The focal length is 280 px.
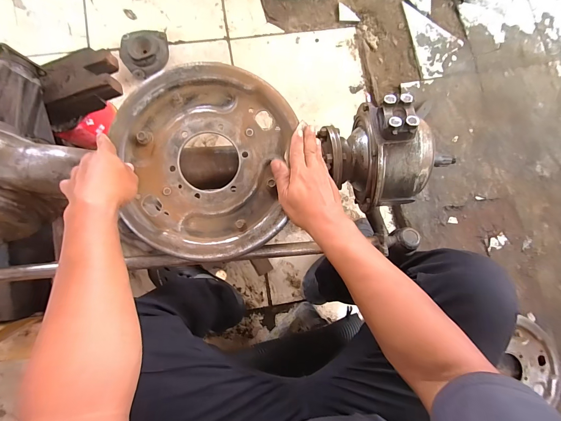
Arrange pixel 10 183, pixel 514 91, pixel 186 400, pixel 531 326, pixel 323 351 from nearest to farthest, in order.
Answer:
pixel 186 400, pixel 10 183, pixel 323 351, pixel 531 326, pixel 514 91

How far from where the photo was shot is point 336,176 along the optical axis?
45.8 cm

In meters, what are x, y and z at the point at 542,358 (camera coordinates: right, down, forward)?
(0.679, 0.383, 0.715)

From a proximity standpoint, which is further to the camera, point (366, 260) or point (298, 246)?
point (298, 246)

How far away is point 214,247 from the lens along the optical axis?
0.417 metres

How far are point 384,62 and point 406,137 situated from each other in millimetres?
576

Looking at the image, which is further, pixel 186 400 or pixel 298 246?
pixel 298 246

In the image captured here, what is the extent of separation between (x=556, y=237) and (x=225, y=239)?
959 millimetres

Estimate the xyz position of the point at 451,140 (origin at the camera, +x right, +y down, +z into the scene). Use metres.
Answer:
(0.515, -0.209, 0.829)

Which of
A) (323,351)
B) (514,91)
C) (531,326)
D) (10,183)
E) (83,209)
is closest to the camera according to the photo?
(83,209)

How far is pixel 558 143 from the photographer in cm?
85.4

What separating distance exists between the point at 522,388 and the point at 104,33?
3.633ft

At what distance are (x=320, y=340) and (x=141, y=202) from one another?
0.419m

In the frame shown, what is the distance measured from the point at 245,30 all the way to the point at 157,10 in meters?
0.256

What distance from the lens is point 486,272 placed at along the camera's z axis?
360mm

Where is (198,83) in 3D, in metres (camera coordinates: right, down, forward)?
(-0.128, -0.196, 0.428)

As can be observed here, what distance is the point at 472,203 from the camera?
0.813m

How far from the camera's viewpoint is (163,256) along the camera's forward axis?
42.6 cm

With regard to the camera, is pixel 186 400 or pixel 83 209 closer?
pixel 83 209

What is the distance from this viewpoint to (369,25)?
0.860 meters

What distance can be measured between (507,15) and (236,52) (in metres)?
0.867

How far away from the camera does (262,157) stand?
1.433ft

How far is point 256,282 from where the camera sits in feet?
2.513
